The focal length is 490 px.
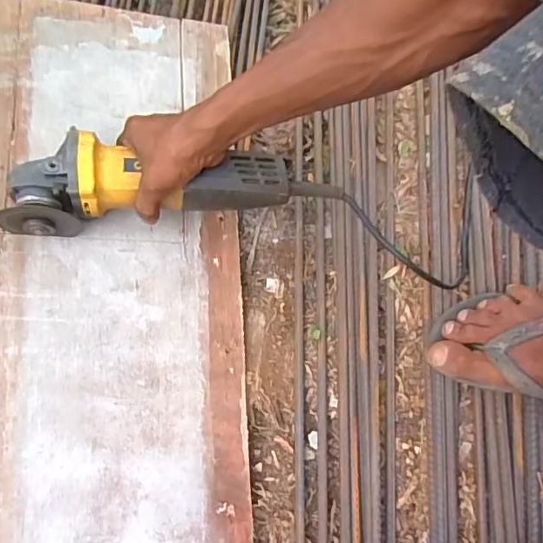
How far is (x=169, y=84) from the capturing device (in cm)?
60.7

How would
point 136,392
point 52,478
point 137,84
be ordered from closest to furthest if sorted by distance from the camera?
point 52,478, point 136,392, point 137,84

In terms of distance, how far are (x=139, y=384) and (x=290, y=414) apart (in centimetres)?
16.2

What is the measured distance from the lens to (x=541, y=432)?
1.641 ft

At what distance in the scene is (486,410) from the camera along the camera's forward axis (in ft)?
1.684

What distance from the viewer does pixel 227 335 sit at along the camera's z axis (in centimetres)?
51.3

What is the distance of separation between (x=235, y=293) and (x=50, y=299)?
7.46 inches

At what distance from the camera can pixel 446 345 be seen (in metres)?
0.504

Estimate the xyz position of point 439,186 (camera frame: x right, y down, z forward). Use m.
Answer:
(0.188, -0.090, 0.609)

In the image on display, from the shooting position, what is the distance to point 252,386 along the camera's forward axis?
507 millimetres

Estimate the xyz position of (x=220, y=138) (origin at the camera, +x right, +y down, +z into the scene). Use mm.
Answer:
(-45, -110, 440)

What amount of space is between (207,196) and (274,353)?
0.581ft

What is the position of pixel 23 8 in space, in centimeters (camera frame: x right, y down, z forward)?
(-28.1, -29.0, 58.0)

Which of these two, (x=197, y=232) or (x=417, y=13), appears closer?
(x=417, y=13)

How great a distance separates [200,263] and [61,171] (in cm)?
16.4

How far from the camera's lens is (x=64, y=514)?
15.63 inches

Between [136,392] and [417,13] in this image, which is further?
[136,392]

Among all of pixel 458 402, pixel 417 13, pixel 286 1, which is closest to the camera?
pixel 417 13

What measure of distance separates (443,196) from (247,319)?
0.873 ft

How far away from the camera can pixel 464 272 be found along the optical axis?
57.7 cm

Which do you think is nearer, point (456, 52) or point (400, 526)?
point (456, 52)

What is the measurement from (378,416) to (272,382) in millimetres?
116

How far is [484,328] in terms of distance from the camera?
50.6cm
